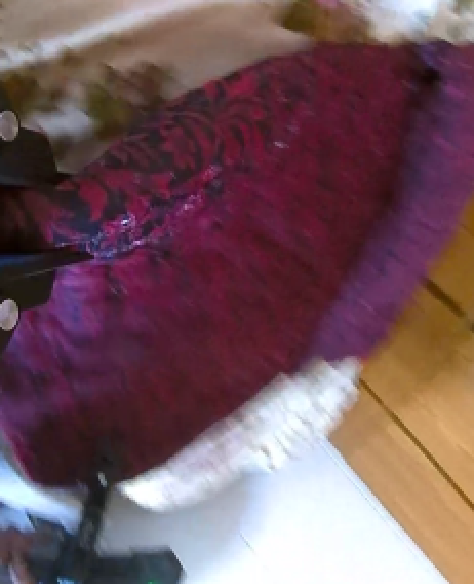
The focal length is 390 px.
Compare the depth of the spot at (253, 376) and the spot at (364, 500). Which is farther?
The spot at (364, 500).
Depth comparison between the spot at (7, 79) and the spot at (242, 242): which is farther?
The spot at (242, 242).
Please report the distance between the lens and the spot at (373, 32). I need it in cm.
19.8 centimetres.
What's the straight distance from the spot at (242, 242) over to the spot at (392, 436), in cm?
94.5 centimetres.
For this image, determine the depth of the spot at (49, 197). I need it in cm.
8.8 centimetres.
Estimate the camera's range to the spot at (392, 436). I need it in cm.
94.4 centimetres.
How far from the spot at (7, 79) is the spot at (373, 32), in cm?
21.8 centimetres.
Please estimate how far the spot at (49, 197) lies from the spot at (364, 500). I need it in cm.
140.0 centimetres.
